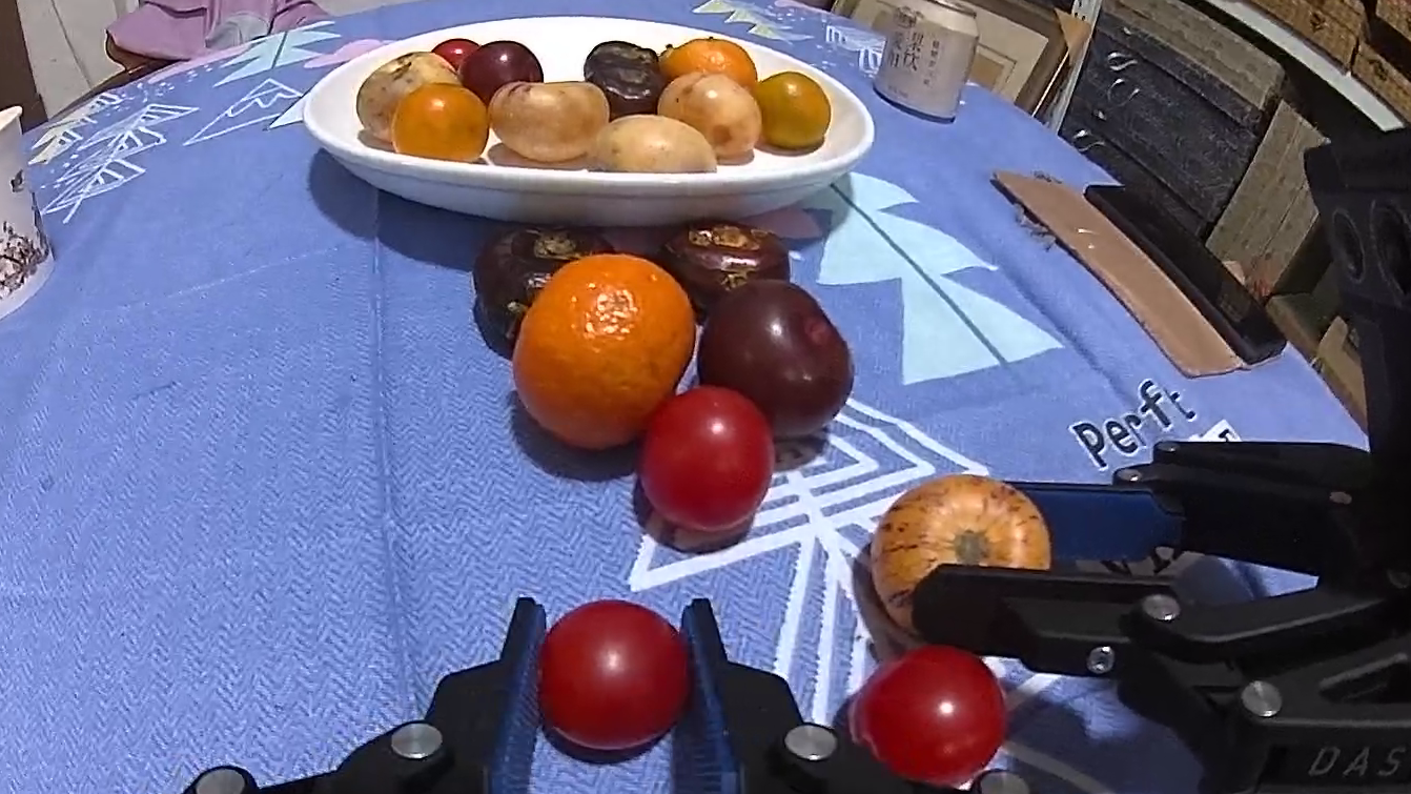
Set the gripper width for the orange mandarin: how wide is it (cm)? A rough figure will do. Say it as you would aloud. Answer: Four centimetres
In terms of depth, which comes first from the camera: the white oval plate or the blue patterned tablecloth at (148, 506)? Answer: The blue patterned tablecloth
Is the dark plum nearer to the camera than the small round red tomato, or the other way round? Answer: The small round red tomato
What's the straight distance from the white oval plate at (842, 159) over to the small round red tomato at (613, 676) (cm)? A rough figure will do. Say it as you would aloud. Answer: Nineteen centimetres
